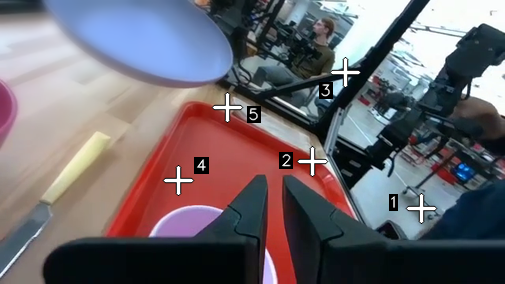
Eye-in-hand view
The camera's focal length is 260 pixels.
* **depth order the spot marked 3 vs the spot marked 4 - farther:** The spot marked 3.
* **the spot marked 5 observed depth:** 0.632 m.
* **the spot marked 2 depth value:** 0.586 m.
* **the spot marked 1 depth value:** 3.341 m.
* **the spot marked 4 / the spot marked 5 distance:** 0.330 m.
